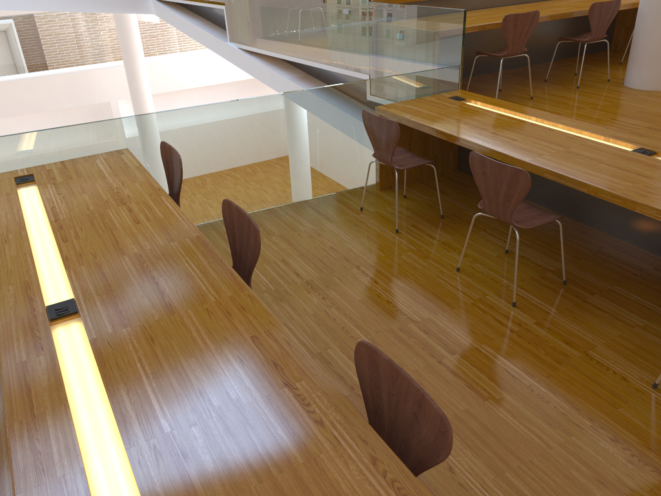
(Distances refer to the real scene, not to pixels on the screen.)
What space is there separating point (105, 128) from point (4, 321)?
175 cm

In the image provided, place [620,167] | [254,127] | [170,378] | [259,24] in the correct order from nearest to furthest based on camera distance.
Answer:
[170,378]
[620,167]
[254,127]
[259,24]

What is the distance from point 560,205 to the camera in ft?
12.0

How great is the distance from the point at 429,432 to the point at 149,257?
4.25ft

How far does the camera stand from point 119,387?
59.9 inches

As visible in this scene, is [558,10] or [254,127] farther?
[558,10]

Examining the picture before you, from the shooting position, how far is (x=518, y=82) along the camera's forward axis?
5289mm

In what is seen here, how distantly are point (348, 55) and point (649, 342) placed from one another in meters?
3.69

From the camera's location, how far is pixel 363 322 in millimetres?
2745

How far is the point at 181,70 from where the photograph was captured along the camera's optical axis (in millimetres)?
13852

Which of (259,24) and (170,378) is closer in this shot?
(170,378)

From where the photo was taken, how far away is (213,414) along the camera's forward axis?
1415mm

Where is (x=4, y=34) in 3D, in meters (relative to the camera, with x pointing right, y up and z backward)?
(-6.83, 4.47, -12.00)

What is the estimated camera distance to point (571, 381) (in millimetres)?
2327

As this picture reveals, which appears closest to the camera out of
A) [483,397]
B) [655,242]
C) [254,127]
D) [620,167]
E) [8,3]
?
[483,397]

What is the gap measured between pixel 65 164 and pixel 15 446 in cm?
213

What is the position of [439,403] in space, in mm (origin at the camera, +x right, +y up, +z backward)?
(430, -612, -2248)

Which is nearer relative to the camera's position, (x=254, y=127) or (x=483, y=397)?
(x=483, y=397)

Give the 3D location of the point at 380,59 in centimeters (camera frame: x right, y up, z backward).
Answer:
(43, 161, -488)

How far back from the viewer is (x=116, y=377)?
1.56 meters

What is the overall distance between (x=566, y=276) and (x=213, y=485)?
237 cm

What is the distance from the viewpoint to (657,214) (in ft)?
7.64

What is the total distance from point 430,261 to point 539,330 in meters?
0.77
